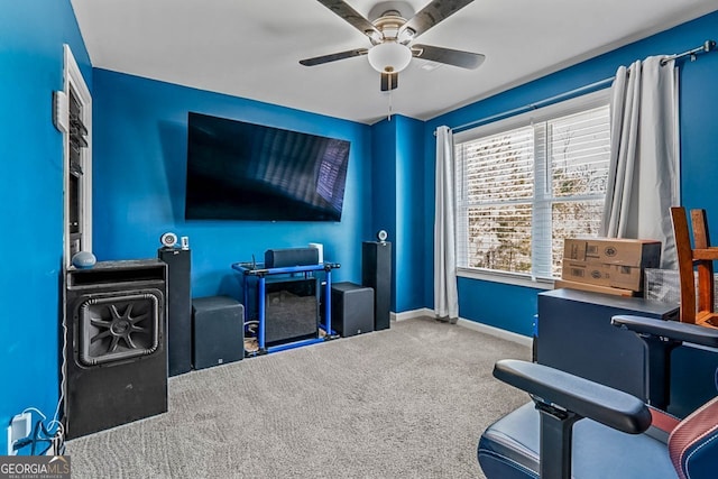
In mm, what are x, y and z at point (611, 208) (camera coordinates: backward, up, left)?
(-2475, 230, -1851)

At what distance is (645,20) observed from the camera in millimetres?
2207

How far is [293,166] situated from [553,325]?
8.92 feet

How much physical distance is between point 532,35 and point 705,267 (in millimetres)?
1791

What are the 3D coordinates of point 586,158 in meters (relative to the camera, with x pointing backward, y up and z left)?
(-2.81, 0.67, -1.88)

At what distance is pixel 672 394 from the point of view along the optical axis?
1.92m

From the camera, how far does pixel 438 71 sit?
2908mm

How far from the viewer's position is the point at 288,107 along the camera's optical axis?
376 centimetres

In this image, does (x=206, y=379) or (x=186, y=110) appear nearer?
(x=206, y=379)

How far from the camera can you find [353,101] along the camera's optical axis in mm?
3619

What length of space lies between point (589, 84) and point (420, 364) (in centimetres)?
262

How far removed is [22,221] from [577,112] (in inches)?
142

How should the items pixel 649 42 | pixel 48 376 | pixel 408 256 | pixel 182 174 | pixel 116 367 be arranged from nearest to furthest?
pixel 48 376, pixel 116 367, pixel 649 42, pixel 182 174, pixel 408 256

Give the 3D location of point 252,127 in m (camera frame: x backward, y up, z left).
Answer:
(-3.22, 1.07, 1.01)

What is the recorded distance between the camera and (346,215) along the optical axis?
14.0 feet

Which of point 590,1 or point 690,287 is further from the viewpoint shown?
point 590,1

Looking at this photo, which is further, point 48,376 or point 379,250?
point 379,250

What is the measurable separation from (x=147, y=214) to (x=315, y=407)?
90.9 inches

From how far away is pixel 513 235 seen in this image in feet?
11.1

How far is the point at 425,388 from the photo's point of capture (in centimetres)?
236

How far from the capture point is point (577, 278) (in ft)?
7.66

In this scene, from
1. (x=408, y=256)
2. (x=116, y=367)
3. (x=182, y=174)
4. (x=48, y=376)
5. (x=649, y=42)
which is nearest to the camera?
(x=48, y=376)

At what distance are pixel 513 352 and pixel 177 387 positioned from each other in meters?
2.72
